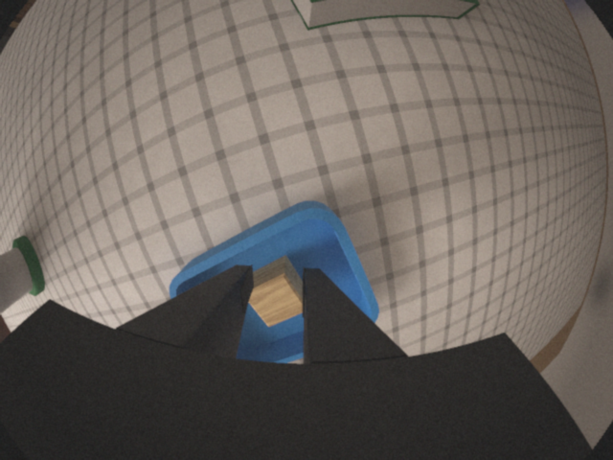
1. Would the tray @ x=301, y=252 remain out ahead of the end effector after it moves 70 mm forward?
No.
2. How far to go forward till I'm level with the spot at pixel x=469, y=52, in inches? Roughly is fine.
3 in.
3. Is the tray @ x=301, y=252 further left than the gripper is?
No.
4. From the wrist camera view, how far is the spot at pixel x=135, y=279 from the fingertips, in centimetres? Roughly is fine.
15 cm.
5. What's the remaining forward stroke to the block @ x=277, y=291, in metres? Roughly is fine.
0.02 m.
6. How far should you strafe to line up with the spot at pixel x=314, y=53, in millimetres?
Right 20 mm.
